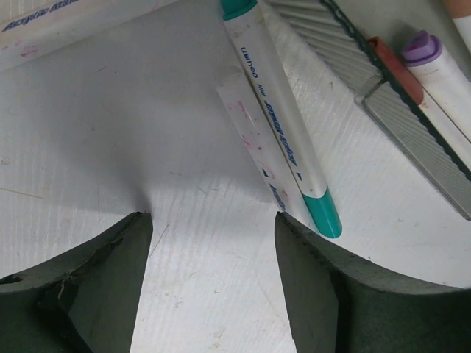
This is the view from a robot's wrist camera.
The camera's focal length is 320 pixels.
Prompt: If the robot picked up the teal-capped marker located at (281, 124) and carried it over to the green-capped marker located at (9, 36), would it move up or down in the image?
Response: up

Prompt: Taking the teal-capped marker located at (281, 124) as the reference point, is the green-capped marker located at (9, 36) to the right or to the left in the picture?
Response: left

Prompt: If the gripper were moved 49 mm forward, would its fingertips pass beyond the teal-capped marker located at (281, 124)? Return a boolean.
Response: true

